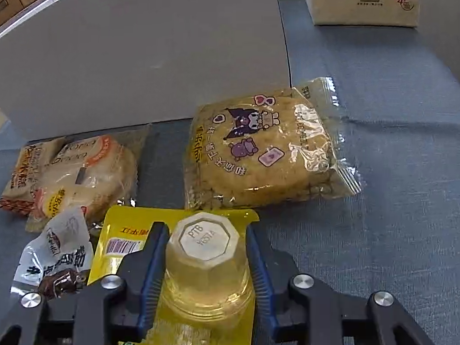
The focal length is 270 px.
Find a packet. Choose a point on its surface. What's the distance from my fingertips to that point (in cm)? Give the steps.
Where the fingertips would meet: pixel (207, 235), depth ≈ 12.9 cm
Packet: pixel (262, 148), depth ≈ 14.6 cm
Ahead = object depth − fingertip depth = 14.6 − 12.9 = 1.7 cm
Right of the fingertips ≈ 3.0 cm
Down from the fingertips ≈ -4.3 cm
Straight-line distance = √(ahead² + right² + down²) = √(1.7² + 3.0² + (-4.3)²) = 5.5 cm
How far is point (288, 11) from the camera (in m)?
0.302
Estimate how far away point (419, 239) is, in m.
0.100
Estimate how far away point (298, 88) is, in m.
0.169
